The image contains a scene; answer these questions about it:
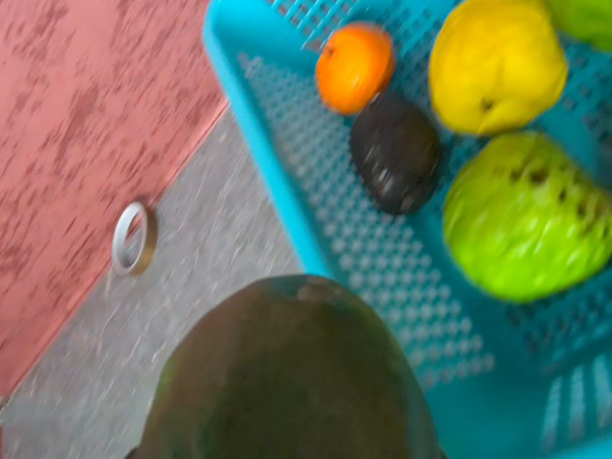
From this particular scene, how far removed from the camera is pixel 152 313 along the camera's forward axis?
0.494 m

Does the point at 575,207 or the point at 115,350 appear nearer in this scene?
the point at 575,207

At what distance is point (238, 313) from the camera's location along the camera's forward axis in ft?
0.263

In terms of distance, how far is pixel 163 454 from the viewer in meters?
0.070

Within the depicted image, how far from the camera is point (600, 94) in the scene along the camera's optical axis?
245 millimetres

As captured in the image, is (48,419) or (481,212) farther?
(48,419)

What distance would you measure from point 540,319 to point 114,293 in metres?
0.506

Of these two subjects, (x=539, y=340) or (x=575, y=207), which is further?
(x=539, y=340)

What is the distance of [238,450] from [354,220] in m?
0.199

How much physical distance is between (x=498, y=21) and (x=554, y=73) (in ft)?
0.120

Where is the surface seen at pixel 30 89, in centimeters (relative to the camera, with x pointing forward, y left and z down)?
(38.7, 26.4, -12.5)

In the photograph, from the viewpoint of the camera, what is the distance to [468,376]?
0.727 feet

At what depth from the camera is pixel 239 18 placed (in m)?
0.330

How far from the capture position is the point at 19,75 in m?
0.373

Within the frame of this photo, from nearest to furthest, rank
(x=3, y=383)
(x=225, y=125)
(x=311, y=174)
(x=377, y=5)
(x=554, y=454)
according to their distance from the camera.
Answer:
(x=554, y=454) < (x=311, y=174) < (x=377, y=5) < (x=225, y=125) < (x=3, y=383)

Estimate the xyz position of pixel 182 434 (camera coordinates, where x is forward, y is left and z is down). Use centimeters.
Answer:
(6.9, 2.1, 3.2)

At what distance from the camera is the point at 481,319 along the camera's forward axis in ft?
0.843

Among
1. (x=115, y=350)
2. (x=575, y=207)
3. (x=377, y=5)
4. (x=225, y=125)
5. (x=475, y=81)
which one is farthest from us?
(x=115, y=350)

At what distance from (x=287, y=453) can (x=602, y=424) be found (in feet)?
0.430

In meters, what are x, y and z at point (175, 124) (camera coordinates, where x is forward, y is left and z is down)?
(0.492, 0.156, -0.116)

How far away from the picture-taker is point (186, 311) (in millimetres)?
452

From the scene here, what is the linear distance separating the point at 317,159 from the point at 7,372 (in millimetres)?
778
